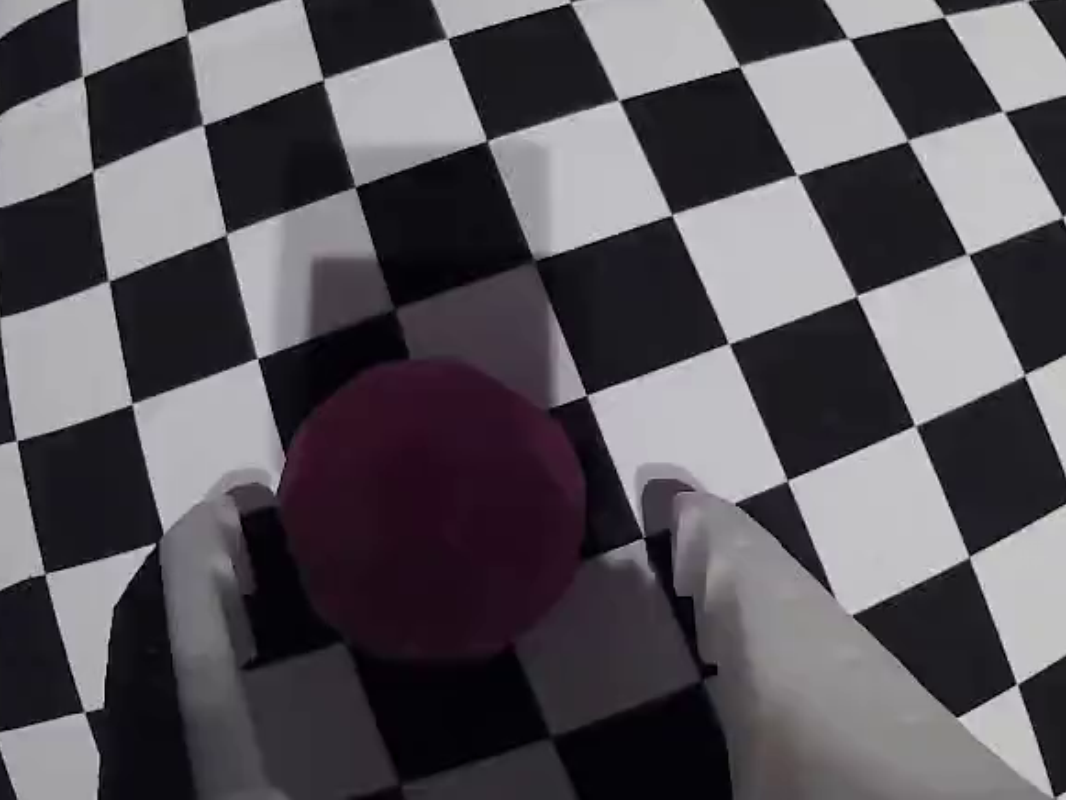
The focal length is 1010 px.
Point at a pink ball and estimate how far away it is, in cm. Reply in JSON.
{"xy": [432, 492], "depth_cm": 9.9}
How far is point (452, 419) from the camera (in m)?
0.10
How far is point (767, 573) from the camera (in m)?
0.10
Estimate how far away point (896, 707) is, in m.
0.08
